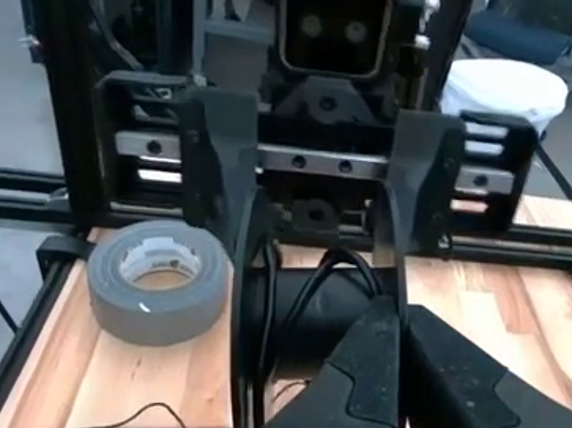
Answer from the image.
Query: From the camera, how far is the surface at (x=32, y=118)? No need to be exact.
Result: 89 in
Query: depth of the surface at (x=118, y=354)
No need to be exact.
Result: 20 in
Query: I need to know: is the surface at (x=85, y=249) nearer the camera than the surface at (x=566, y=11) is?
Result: Yes
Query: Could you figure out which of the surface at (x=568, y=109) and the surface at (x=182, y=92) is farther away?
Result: The surface at (x=568, y=109)
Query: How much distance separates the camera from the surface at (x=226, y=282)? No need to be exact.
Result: 21 in
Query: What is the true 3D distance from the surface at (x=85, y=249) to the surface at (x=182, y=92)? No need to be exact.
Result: 17 in
